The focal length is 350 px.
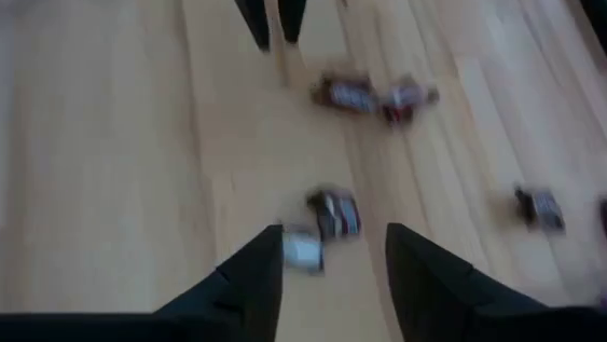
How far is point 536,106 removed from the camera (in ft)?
1.037

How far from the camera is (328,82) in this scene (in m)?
0.285

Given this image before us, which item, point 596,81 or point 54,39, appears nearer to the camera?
point 54,39

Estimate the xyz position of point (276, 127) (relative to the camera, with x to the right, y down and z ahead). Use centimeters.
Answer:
(-2.2, -3.4, 28.0)

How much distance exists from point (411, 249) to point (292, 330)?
0.588 feet

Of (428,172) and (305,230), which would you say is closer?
(305,230)

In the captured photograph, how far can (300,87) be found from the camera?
0.293 m

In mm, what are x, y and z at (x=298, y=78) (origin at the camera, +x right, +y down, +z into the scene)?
(-5, -77, 296)

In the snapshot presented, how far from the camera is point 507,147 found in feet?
0.983

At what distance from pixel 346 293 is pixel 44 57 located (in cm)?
29.8

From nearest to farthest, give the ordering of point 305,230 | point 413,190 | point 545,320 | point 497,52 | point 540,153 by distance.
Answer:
point 545,320 → point 305,230 → point 413,190 → point 540,153 → point 497,52

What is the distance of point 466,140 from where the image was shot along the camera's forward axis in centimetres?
29.7

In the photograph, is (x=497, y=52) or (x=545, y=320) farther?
(x=497, y=52)

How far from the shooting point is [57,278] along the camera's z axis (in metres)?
0.227

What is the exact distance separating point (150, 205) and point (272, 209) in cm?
8.8

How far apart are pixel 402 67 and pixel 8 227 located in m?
0.328

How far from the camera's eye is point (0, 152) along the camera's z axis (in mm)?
247

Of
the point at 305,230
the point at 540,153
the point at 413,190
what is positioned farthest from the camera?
the point at 540,153

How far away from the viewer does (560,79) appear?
0.328m

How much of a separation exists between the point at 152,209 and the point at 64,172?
7.1 centimetres

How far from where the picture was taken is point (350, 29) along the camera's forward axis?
317mm

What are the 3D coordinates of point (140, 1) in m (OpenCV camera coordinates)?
(-0.141, -0.146, 0.300)
